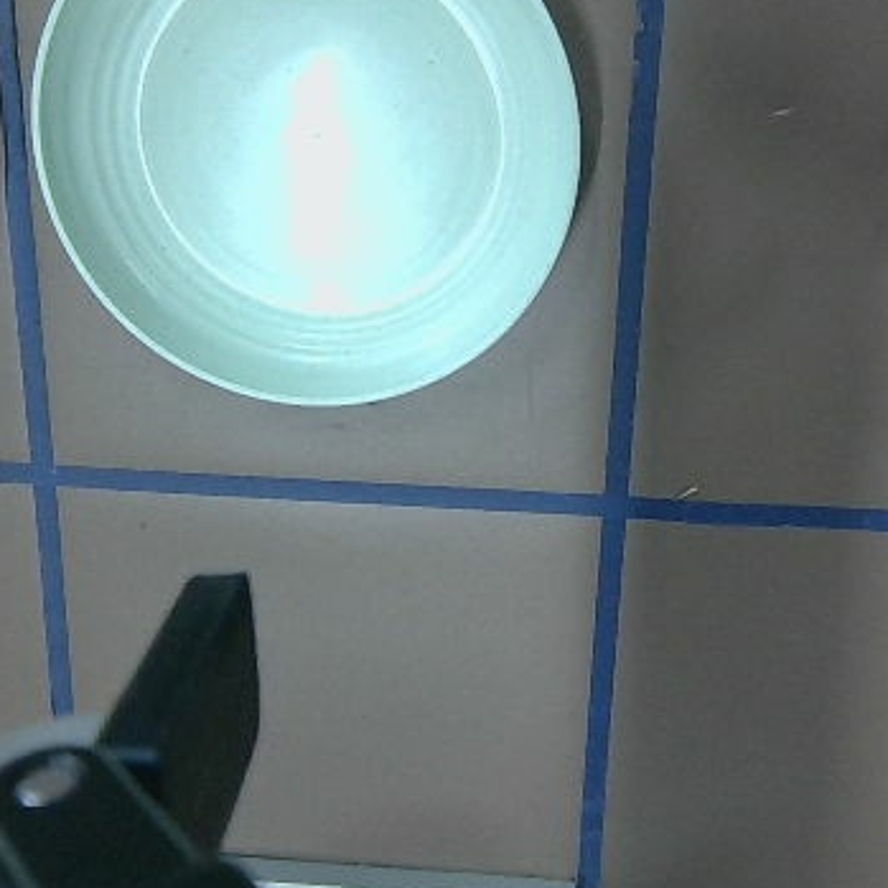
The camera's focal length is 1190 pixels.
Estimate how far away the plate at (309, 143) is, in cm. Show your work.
Real span: about 19.5 cm
Opposite edges: (34, 128), (578, 128)
Apparent span = 578 - 34 = 544 px
Depth = focal length * real span / apparent span = 1190 * 19.5 / 544 = 42.7 cm
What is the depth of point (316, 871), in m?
0.55
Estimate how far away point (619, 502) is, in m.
0.49
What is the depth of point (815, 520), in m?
0.48
